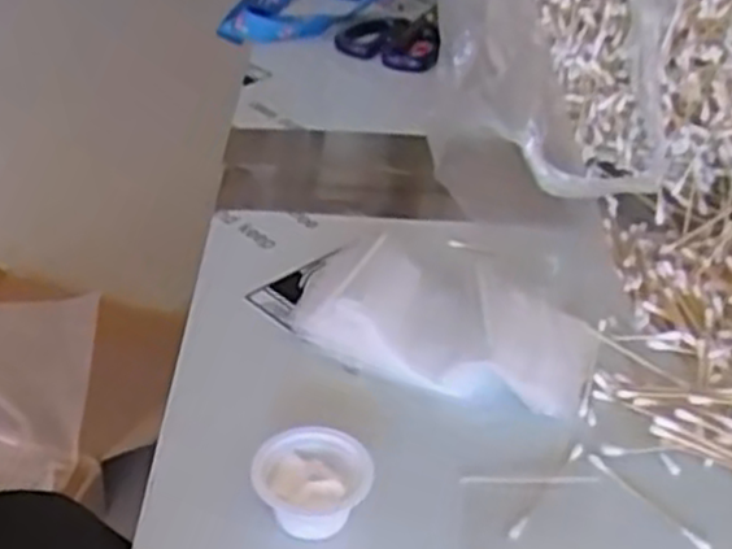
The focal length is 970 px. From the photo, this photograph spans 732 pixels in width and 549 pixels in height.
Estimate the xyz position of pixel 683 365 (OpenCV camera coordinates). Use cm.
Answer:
(17.4, 5.0, 53.2)

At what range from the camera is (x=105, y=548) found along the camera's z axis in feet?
1.41

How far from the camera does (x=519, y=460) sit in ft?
1.56

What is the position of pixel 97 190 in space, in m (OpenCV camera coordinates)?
(-0.350, -0.109, 1.265)

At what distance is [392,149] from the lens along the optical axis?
0.74 meters

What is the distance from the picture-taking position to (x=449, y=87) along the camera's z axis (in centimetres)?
69.0

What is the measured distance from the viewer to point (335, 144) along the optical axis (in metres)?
0.76

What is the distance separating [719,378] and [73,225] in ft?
3.12

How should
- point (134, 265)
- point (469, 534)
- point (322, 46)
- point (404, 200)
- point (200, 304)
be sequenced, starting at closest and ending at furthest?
point (469, 534)
point (200, 304)
point (404, 200)
point (322, 46)
point (134, 265)

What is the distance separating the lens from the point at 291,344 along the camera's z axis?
540mm

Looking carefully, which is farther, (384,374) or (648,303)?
(648,303)

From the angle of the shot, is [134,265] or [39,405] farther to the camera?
[134,265]

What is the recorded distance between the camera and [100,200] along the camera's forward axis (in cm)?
125.4

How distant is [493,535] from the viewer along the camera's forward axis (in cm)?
43.9

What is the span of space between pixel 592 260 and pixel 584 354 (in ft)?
0.38

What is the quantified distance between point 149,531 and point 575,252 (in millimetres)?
336

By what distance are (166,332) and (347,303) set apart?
72.1 centimetres

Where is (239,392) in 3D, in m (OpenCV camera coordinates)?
(-0.070, 0.065, 0.525)

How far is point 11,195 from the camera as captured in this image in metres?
1.35

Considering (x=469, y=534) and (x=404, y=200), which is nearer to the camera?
(x=469, y=534)

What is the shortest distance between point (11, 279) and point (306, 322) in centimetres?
87.3

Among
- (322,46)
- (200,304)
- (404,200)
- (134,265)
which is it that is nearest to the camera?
(200,304)

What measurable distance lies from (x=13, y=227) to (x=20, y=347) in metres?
0.38
